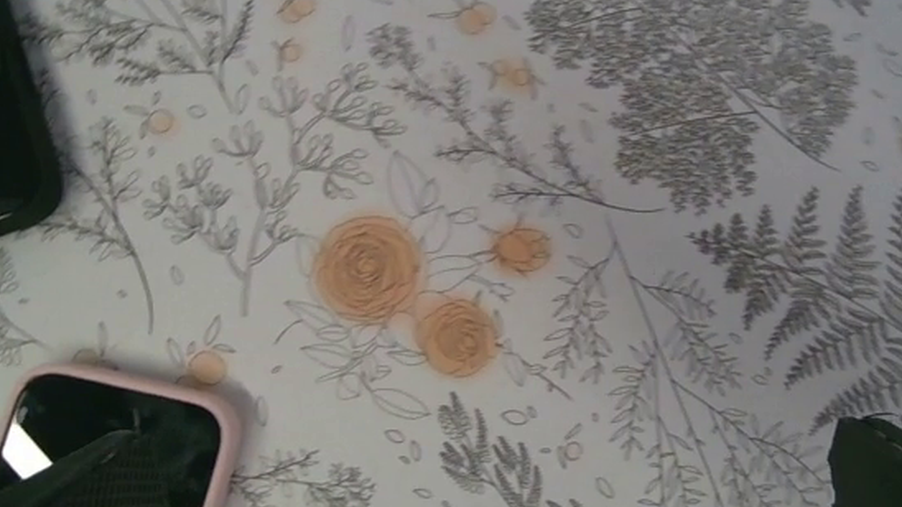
does the pink phone case at pixel 84,372 fall within 5.1 in of gripper tips
Write 1 for yes and 0 for no.
Answer: 0
